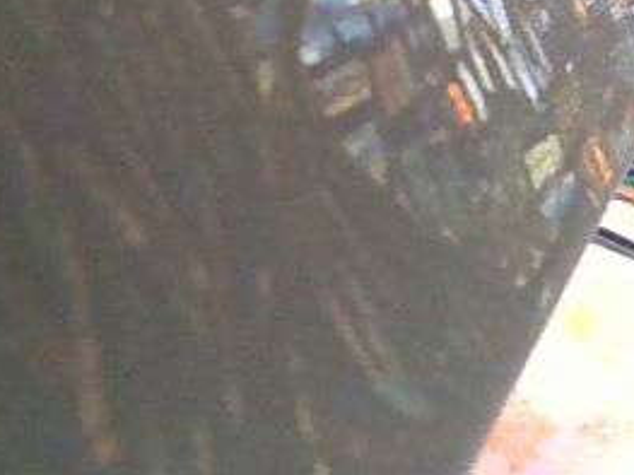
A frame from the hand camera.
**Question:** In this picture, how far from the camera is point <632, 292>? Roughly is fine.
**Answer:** It's about 68cm away.

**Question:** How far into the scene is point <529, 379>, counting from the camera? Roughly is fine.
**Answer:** About 69cm.

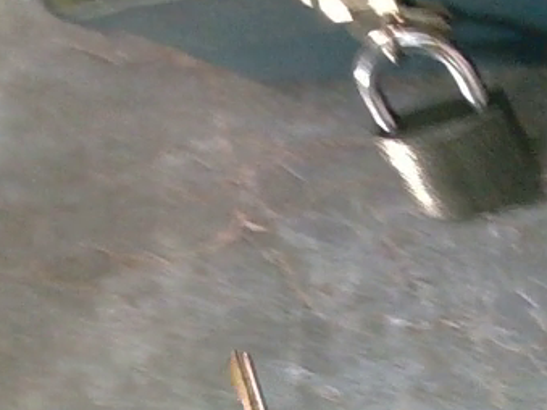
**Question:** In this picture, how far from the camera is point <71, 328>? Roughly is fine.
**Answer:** It's about 27cm away.

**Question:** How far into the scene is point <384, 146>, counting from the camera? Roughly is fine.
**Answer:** About 15cm.

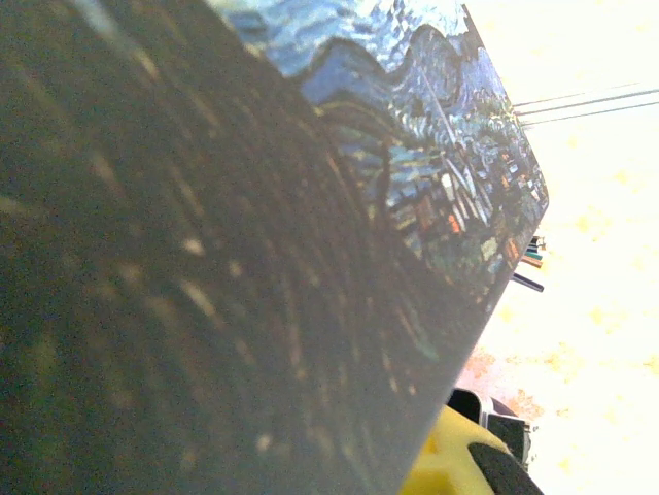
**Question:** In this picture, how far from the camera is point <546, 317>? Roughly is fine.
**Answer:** It's about 62cm away.

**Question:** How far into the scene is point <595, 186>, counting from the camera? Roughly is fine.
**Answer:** About 64cm.

